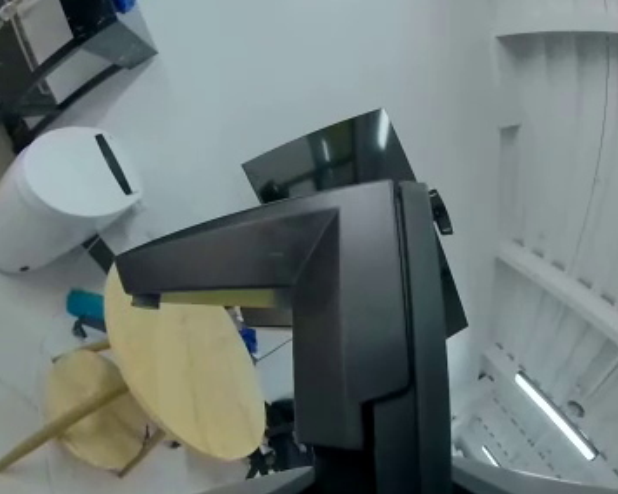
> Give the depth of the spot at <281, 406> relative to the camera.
Roughly 134.2 centimetres.
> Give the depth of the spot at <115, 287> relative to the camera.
Roughly 42.2 centimetres.
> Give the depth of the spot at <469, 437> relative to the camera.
Roughly 324.5 centimetres.
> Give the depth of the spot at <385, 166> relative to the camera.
Roughly 112.6 centimetres.
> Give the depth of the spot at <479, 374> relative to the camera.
Roughly 284.0 centimetres.
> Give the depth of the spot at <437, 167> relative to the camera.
Roughly 152.2 centimetres.
